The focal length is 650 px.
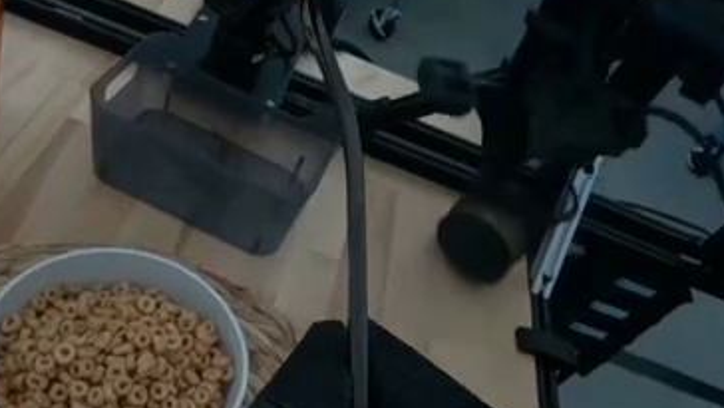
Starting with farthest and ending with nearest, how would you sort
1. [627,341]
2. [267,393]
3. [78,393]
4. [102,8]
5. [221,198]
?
[627,341] > [102,8] > [221,198] > [78,393] > [267,393]

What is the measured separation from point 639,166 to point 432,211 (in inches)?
98.74

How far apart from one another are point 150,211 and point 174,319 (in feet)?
0.58

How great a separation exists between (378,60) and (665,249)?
6.656ft

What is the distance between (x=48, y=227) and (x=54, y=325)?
157 mm

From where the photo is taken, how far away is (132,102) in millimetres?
577

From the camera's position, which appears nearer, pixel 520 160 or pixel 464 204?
pixel 520 160

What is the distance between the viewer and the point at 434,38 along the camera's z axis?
3.02 meters

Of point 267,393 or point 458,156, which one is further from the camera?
point 458,156

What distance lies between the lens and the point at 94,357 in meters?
0.34

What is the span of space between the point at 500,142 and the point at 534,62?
0.232 feet

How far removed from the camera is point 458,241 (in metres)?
0.65

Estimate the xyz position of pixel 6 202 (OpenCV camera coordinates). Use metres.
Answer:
(-0.282, -0.002, 0.485)

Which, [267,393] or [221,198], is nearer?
[267,393]

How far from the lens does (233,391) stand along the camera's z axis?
14.54 inches

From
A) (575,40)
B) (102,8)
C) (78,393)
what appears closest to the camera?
(78,393)

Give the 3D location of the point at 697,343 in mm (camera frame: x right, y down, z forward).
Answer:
(1077, 454, 2173)

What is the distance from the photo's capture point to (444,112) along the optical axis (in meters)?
0.50

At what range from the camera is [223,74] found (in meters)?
0.64

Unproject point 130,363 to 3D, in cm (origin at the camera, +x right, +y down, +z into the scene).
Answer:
(-13.0, 8.9, 34.4)

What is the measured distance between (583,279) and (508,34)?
2791mm

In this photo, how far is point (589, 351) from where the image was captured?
0.84m

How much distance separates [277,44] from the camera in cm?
65.1
